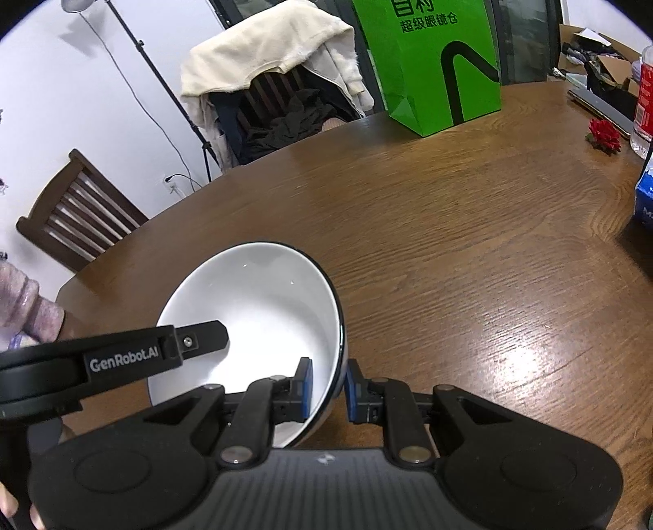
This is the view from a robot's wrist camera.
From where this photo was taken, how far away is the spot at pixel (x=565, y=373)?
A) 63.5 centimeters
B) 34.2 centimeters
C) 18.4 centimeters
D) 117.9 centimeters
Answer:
C
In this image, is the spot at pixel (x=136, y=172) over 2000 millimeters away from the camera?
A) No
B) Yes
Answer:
A
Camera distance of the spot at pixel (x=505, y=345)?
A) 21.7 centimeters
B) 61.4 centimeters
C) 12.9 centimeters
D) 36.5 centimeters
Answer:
A
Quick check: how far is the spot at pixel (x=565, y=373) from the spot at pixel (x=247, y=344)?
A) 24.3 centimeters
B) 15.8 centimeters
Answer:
A
